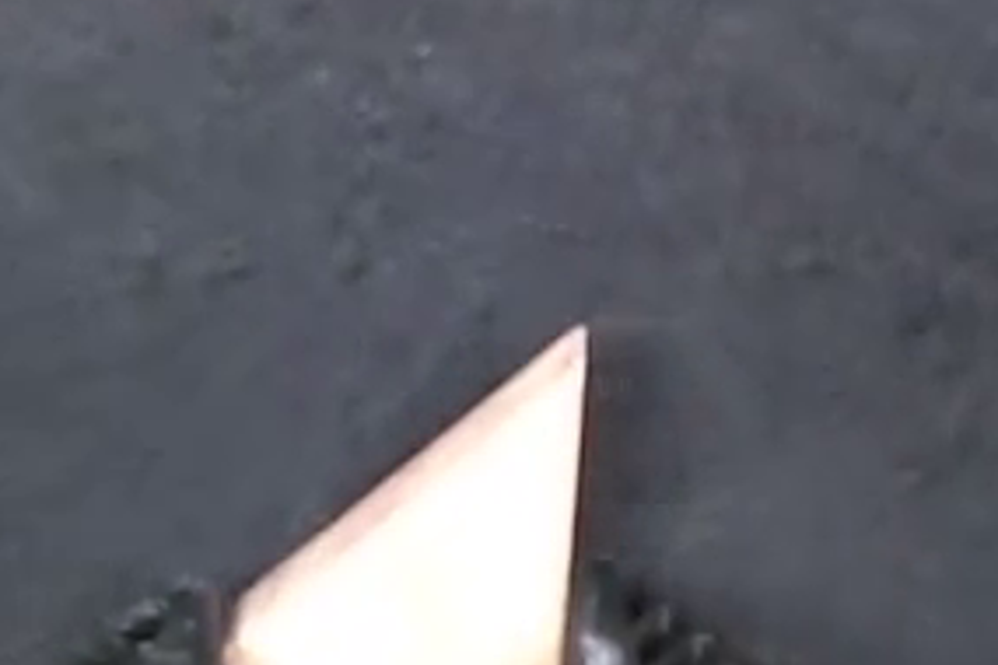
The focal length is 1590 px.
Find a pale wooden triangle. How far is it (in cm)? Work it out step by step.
Location: (442, 642)
Edges: (236, 605), (564, 634)
Size in the image = √((564 − 236)² + (634 − 605)²) = 329 px
Actual size ≈ 2.5 cm
Depth = focal length × actual size ÷ size in the image = 1590 × 2.5 ÷ 329 = 12.1 cm
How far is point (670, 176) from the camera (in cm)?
10.9
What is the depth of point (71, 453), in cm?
12.0
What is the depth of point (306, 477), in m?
0.12
